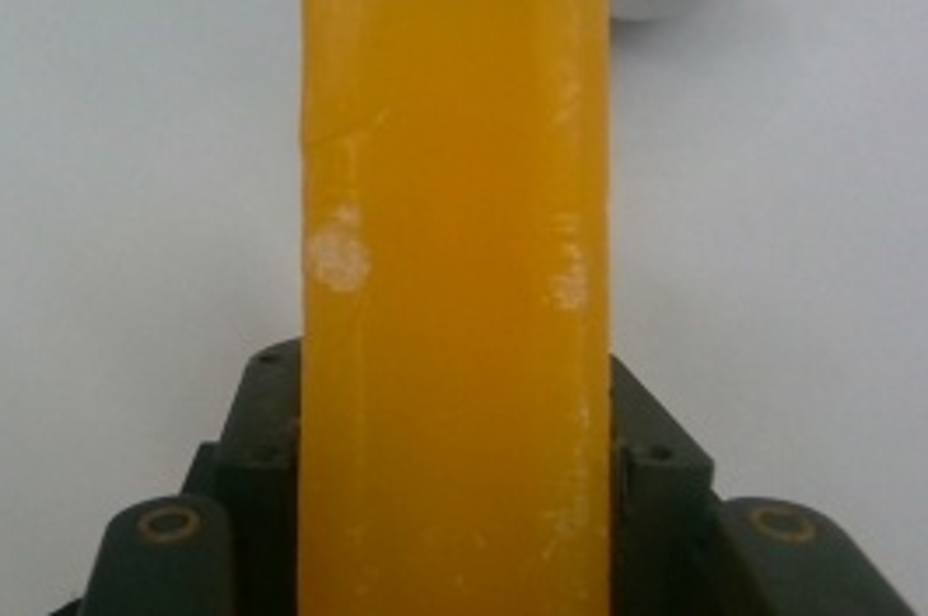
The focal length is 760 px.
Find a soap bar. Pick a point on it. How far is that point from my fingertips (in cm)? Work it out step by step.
Where the fingertips would meet: pixel (423, 400), depth ≈ 11.2 cm
Soap bar: pixel (453, 488), depth ≈ 7.5 cm
Ahead = object depth - fingertip depth = 7.5 - 11.2 = -3.7 cm
Right of the fingertips ≈ 0.0 cm
Down from the fingertips ≈ 0.6 cm
Distance = √(ahead² + right² + down²) = √((-3.7)² + 0.0² + 0.6²) = 3.7 cm
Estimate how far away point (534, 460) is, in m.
0.075
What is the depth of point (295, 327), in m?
0.212
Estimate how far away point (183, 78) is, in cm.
23.1
